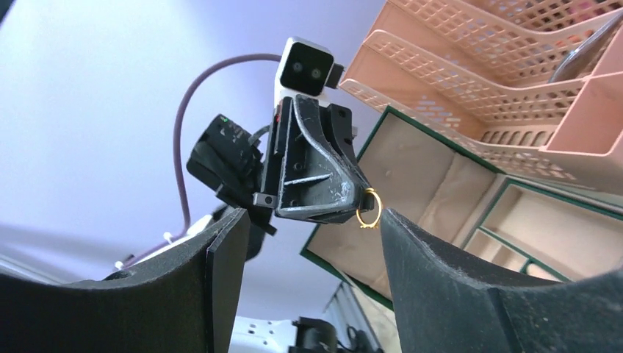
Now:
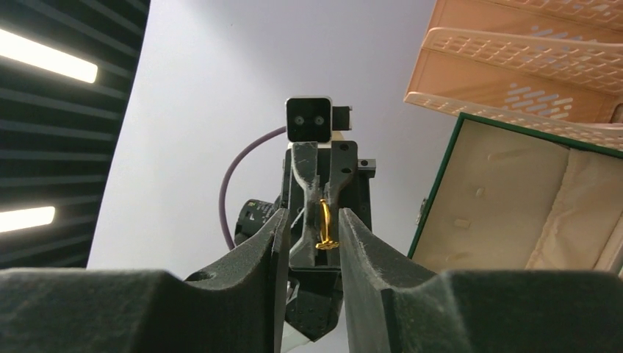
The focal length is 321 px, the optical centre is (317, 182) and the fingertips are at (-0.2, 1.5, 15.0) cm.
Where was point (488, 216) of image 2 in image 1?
[390, 194]
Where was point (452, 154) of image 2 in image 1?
[373, 139]
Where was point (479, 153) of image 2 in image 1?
[393, 142]
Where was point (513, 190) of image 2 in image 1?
[411, 177]
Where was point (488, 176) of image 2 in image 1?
[396, 162]
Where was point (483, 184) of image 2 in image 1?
[391, 167]
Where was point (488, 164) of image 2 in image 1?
[397, 152]
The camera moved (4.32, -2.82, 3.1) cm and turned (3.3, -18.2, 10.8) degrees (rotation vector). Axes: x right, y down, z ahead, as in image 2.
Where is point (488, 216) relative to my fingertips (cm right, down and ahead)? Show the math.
In image 1: (390, 194)
Lens distortion: small
Corrected for the turn = (390, 194) rotated by (-3.3, 18.2, -10.8) degrees = (513, 189)
Disparity in y = 189 - 216 = -27 px
Pixels from centre = 189 - 182 = 7 px
Depth = (focal length * move down - pixels from centre * move ahead) / disparity = (321 * (-2.82) - 7 * 3.1) / (-27) = (-905.22 - 21.7) / (-27) = -926.92 / (-27) = 34.3 cm
Right of the camera: about 18.5 cm
Down from the camera: about 3.7 cm
From the fingertips = (right, down, depth) - fingertips = (18.5, 3.7, 34.3) - (-0.2, 1.5, 15.0) = (18.7, 2.2, 19.3) cm
Between the fingers? no
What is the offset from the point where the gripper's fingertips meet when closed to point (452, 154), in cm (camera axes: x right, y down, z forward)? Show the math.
In image 1: (373, 139)
Lens distortion: small
Corrected for the turn = (373, 139) rotated by (-3.3, 18.2, -10.8) degrees = (478, 133)
Disparity in x = 478 - 452 = 26 px
Pixels from centre = 478 - 317 = 161 px
Depth = (focal length * move right - pixels from centre * move ahead) / disparity = (321 * 4.32 - 161 * 3.1) / 26 = (1386.72 - 499.1) / 26 = 887.62 / 26 = 34.1 cm
Right of the camera = (x - centre x) * depth / focal length = (452 - 317) * 34.1 / 321 = 14.3 cm
Down from the camera = (y - centre y) * depth / focal length = (154 - 182) * 34.1 / 321 = -3.0 cm
From the fingertips = (right, down, depth) - fingertips = (14.3, -3.0, 34.1) - (-0.2, 1.5, 15.0) = (14.5, -4.5, 19.1) cm
Between the fingers? no
